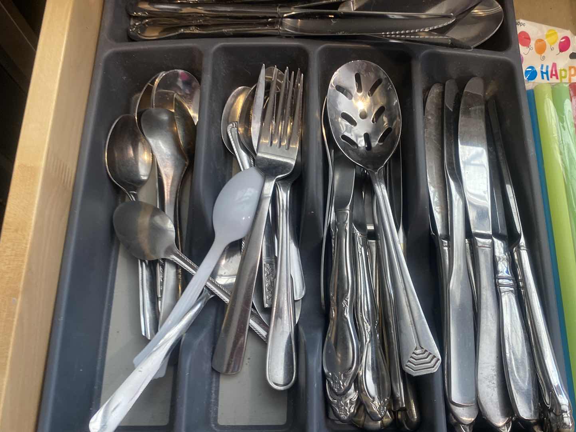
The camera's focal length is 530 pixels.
I'd like the real length of the knife seen at x=482, y=253, please. [mm]
Answer:
208 mm
What's the span of the spoon seen at x=371, y=150 along its longest direction? [mm]
Answer:
213 mm
how long is the fork seen at x=286, y=259
[mm]
Answer:
184 mm
